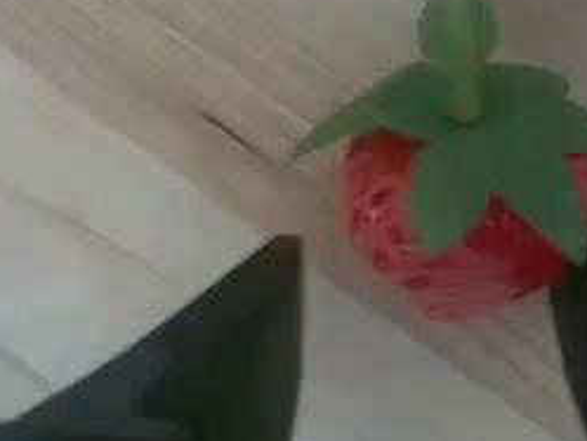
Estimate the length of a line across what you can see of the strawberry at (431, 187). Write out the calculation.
True size ≈ 3.4 cm
Endpoints: (359, 252), (557, 76)
Size in pixels = √((557 - 359)² + (252 - 76)²) = 265 px
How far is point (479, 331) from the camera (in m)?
0.12
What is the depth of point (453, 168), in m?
0.09
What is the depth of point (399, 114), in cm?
9.4
